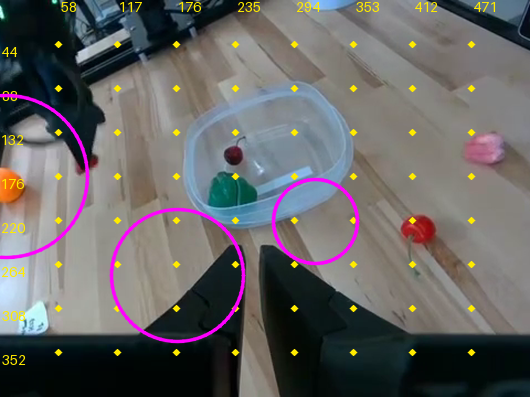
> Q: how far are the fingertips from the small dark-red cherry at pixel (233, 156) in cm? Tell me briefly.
The small dark-red cherry at pixel (233, 156) sits 31.0 centimetres from the gripper's fingertips.
